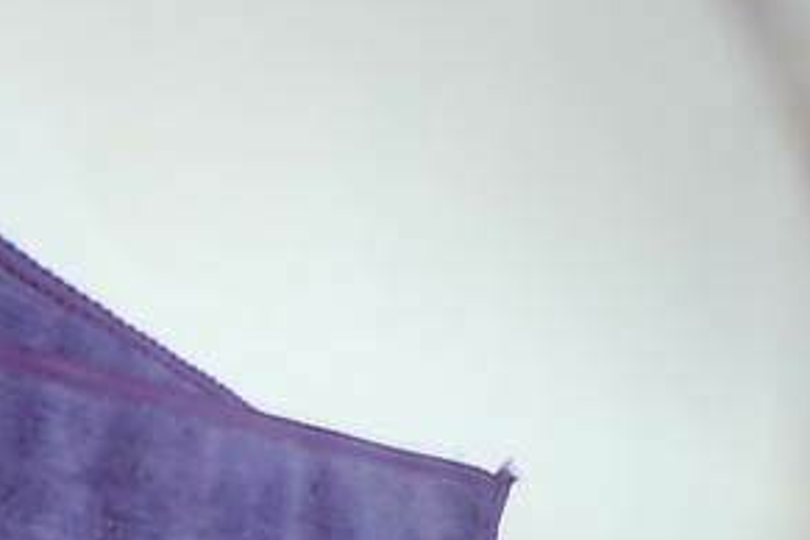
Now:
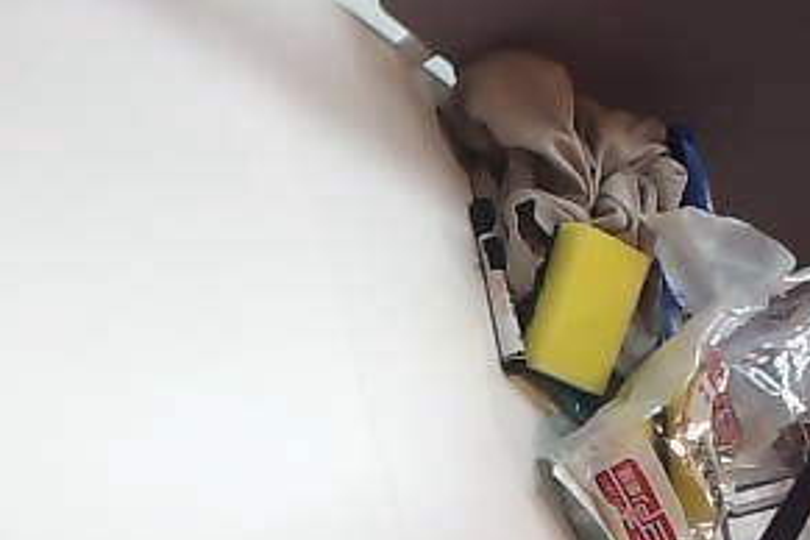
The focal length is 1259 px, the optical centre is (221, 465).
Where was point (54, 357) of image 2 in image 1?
[544, 419]
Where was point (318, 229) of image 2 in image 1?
[778, 328]
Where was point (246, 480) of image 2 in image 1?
out of view
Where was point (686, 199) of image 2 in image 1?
out of view
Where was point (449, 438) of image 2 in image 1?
out of view
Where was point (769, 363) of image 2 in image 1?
out of view
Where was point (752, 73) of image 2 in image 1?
out of view
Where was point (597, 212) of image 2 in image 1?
out of view
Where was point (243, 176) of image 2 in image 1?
[742, 246]
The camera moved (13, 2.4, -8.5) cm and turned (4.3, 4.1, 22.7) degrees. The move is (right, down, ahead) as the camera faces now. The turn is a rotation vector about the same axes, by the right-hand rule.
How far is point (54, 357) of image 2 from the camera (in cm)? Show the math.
Match in image 1: (544, 419)
Lens distortion: small
Without the rotation = (544, 419) rotated by (-4.3, -4.1, -22.7) degrees = (427, 410)
Shift in x = 427 - 54 = 373 px
Pixels from centre = 427 - 221 = 206 px
Depth = (focal length * move right - pixels from centre * move ahead) / shift = (1259 * 13 - 206 * (-8.5)) / 373 = (16367 - (-1751)) / 373 = 18118 / 373 = 48.6 cm
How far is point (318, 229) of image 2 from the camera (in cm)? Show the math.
Match in image 1: (778, 328)
Lens distortion: small
Without the rotation = (778, 328) rotated by (-4.3, -4.1, -22.7) degrees = (597, 244)
Shift in x = 597 - 318 = 279 px
Pixels from centre = 597 - 221 = 376 px
Depth = (focal length * move right - pixels from centre * move ahead) / shift = (1259 * 13 - 376 * (-8.5)) / 279 = (16367 - (-3196)) / 279 = 19563 / 279 = 70.1 cm
